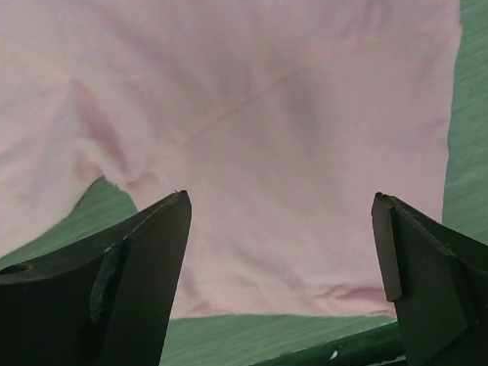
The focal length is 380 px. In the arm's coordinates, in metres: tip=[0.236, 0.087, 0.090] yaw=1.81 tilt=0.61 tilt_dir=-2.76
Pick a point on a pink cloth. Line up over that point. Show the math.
Pink cloth: at (258, 68)
Going straight down, the gripper lands at: (297, 155)
Error right in the picture ≈ -0.022 m
Error up in the picture ≈ 0.049 m
Picture right, in the arm's axes = (cos(yaw), sin(yaw)) = (cos(1.81), sin(1.81)) = (-0.237, 0.972)
Picture up, in the arm's axes = (-sin(yaw), cos(yaw)) = (-0.972, -0.237)
Move = error right · picture right + error up · picture up = -0.022 · (-0.237, 0.972) + 0.049 · (-0.972, -0.237) = (-0.042, -0.033) m
Goal = tip + move = (0.236, 0.087) + (-0.042, -0.033) = (0.194, 0.054) m
Length of the move = √((-0.042)² + (-0.033)²) = 0.053 m
Lined up to begin with (within 0.02 m)? 0.053 ≥ 0.02, so no
